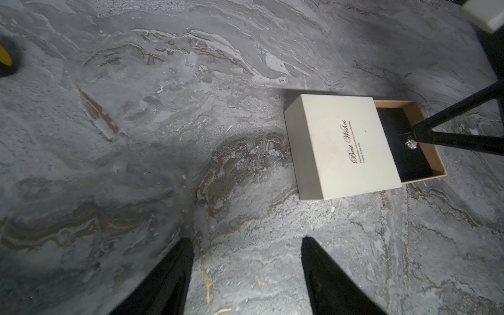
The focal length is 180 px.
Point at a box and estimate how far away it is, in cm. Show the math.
Pixel: (345, 162)
Edges: (357, 96), (373, 191)
Size in pixels = sqrt((373 - 357)^2 + (191 - 96)^2) = 96 px
Physical size ≈ 9.1 cm
Distance = focal length * physical size / size in pixels = 180 * 9.1 / 96 = 17.1 cm
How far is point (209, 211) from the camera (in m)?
0.150
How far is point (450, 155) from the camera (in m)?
0.259
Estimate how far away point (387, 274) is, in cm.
17.9
